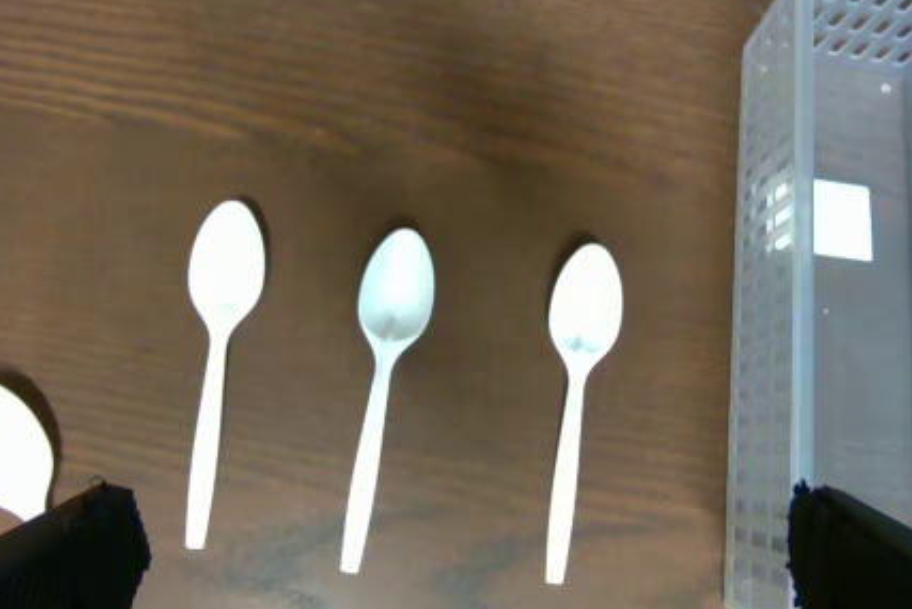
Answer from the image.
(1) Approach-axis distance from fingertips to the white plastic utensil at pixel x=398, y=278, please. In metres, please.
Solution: roughly 0.243 metres
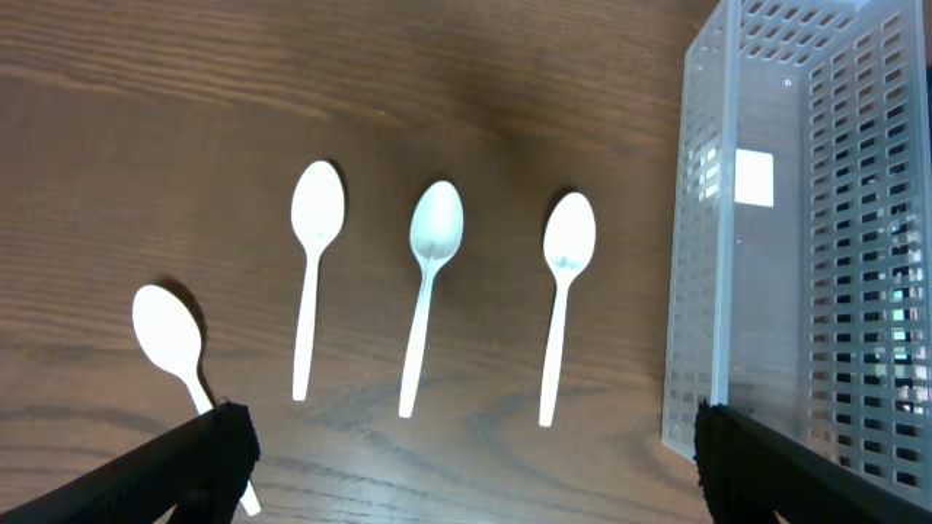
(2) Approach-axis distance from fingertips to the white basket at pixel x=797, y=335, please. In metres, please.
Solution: roughly 0.223 metres
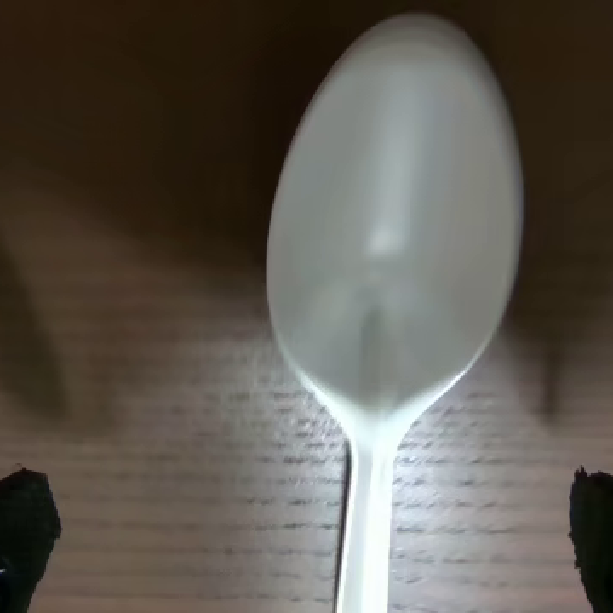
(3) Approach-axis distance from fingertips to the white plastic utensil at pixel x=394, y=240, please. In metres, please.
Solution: roughly 0.007 metres
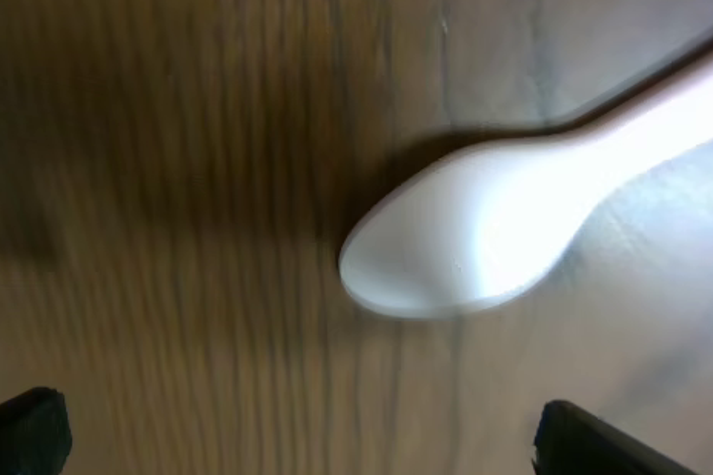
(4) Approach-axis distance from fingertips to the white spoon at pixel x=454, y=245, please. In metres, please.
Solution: roughly 0.027 metres
